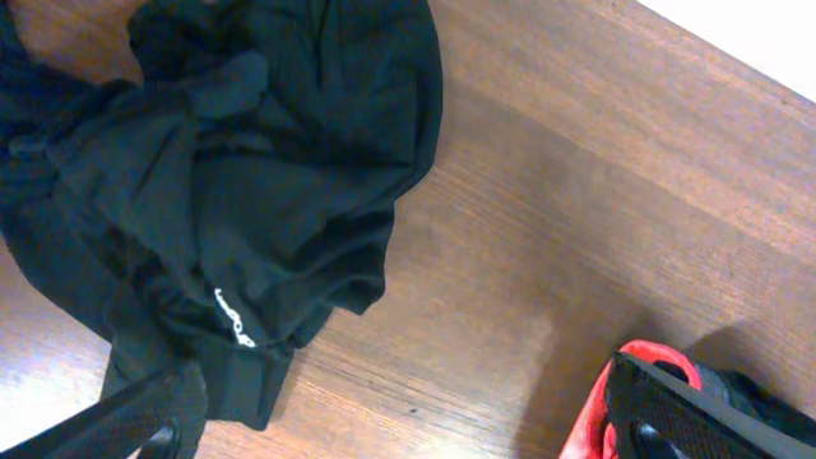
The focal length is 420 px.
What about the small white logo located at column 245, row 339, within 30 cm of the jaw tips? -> yes
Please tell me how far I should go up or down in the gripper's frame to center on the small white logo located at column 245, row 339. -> down: 11.4 cm
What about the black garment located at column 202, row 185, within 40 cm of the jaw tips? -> yes
